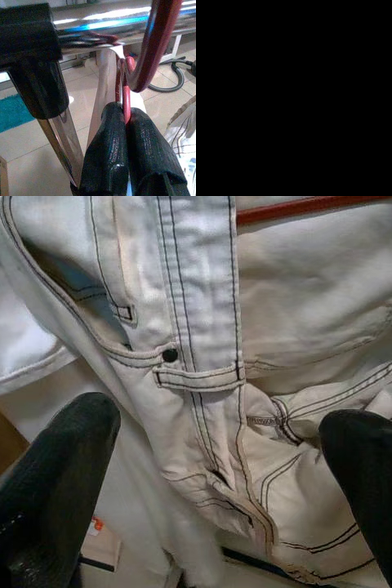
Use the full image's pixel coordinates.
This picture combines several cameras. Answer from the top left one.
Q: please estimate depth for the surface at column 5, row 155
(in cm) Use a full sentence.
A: The surface at column 5, row 155 has a depth from the camera of 96.3 centimetres.
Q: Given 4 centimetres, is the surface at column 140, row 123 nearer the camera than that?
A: no
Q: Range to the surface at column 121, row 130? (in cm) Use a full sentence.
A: The surface at column 121, row 130 lies at roughly 6.5 centimetres from the camera.
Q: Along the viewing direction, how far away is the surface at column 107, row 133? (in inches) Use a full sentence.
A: Seen from the camera, the surface at column 107, row 133 lies at a depth of 2.5 inches.
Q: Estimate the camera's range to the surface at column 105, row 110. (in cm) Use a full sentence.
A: Relative to the camera, the surface at column 105, row 110 sits at a depth of 8.5 centimetres.
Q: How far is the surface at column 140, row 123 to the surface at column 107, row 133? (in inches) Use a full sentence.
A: Between the surface at column 140, row 123 and the surface at column 107, row 133, the distance is 0.7 inches.
